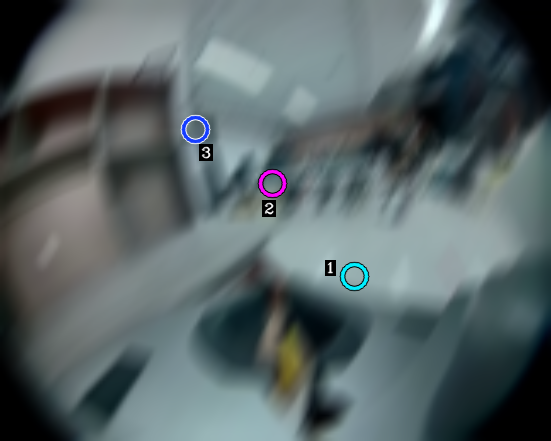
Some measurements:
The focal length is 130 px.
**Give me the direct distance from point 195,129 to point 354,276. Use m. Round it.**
~4.4 metres

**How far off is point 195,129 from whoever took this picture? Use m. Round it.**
~2.7 metres

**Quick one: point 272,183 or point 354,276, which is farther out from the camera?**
point 272,183

